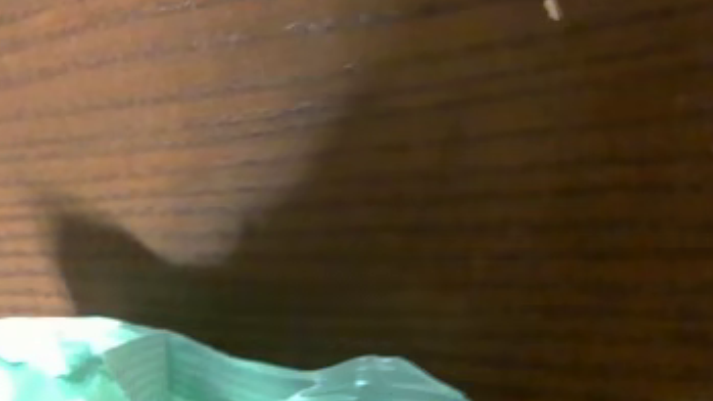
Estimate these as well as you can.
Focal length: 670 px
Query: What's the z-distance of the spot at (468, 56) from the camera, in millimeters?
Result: 86 mm.
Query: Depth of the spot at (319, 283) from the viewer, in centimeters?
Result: 9.9 cm.
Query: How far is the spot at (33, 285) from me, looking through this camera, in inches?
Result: 4.8 in.
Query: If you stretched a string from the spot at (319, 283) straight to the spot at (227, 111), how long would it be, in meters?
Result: 0.029 m.
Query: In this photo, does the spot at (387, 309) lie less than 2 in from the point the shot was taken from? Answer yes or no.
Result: No.
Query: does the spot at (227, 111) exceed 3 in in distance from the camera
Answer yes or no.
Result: Yes.
